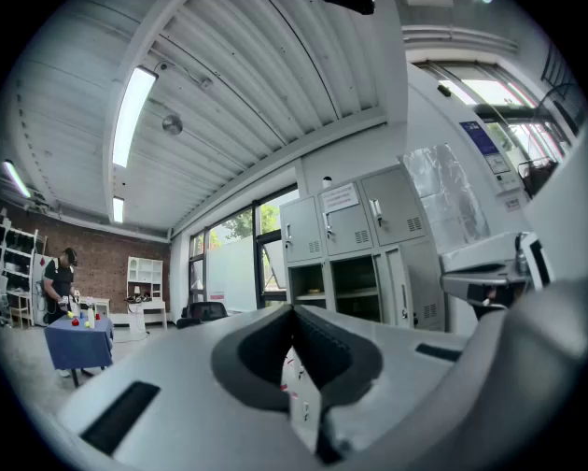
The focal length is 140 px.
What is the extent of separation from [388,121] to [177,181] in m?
3.07

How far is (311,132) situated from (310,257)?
5.110ft

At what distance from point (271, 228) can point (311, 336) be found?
2.09 metres

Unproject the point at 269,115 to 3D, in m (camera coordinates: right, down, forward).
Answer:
(-0.262, -1.288, 1.223)

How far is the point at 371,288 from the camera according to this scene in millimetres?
797

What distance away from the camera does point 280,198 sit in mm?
2144

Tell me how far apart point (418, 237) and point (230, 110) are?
1.88 metres

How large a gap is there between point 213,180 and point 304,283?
2.18m

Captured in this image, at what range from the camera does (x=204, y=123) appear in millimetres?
1131

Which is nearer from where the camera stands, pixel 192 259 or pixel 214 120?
pixel 214 120

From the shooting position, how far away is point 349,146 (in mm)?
1351

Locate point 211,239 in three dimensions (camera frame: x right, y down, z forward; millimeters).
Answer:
(-1899, 97, 2960)

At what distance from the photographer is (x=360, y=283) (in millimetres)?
1030

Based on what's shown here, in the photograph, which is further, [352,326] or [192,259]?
[192,259]

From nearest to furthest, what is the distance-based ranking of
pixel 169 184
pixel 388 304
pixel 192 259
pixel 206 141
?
pixel 388 304 → pixel 206 141 → pixel 169 184 → pixel 192 259

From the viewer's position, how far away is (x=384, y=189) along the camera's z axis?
2.328 feet

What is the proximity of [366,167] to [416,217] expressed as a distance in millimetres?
855

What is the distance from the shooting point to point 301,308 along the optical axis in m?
0.10

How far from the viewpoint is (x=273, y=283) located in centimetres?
196.8

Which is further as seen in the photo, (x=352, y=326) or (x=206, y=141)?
(x=206, y=141)

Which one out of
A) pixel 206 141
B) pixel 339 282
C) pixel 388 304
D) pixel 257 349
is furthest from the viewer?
pixel 206 141

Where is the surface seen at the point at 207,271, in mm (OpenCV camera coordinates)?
(-1934, 809, 2812)

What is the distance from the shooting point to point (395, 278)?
497 millimetres
